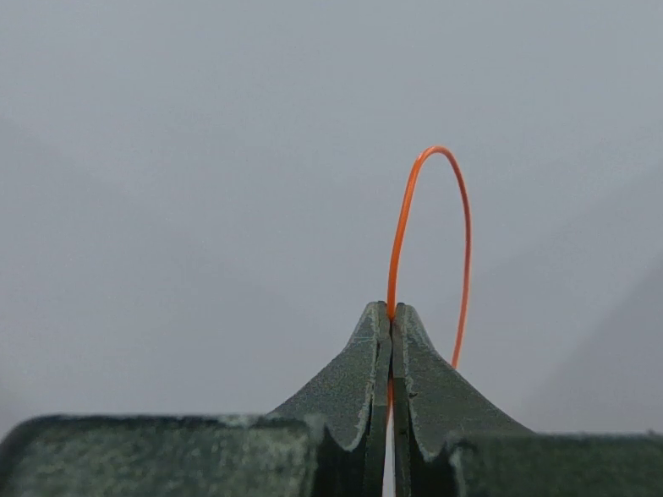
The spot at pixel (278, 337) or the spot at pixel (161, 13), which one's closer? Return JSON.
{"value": "spot at pixel (161, 13)"}
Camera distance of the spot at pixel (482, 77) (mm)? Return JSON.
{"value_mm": 527}
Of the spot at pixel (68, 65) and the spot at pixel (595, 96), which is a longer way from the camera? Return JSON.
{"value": "spot at pixel (595, 96)"}
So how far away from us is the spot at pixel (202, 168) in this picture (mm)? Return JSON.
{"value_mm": 496}
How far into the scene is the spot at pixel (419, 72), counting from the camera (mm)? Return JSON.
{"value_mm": 515}
